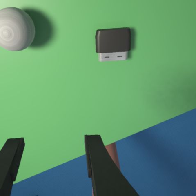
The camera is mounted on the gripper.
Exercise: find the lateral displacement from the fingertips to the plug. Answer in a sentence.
Lining my fingers up with the plug takes a sideways move of 0.057 metres right.

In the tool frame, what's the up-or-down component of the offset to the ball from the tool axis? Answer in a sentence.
According to the wrist camera, the ball sits relative to the claw's center line at 0.039 metres up.

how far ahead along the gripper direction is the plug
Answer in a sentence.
To be level with the plug, the gripper must still advance 0.131 metres.

